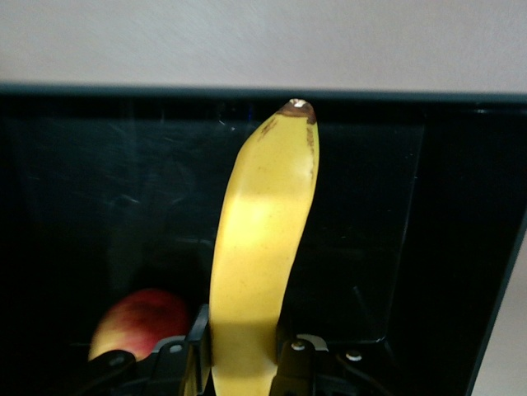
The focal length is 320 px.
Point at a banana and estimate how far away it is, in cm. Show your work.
Pixel: (269, 191)
Edge pixels: (217, 238), (295, 255)
Size in pixels = √((295 - 217)² + (255 - 238)²) = 80 px
Real size ≈ 3.3 cm
Distance from the camera = focal length × real size / size in pixels = 320 × 3.3 / 80 = 13.2 cm
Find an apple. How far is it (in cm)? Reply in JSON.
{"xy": [151, 315], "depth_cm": 23.3}
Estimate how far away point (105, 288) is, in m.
0.275
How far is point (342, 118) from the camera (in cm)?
23.2
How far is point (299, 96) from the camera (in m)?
0.149
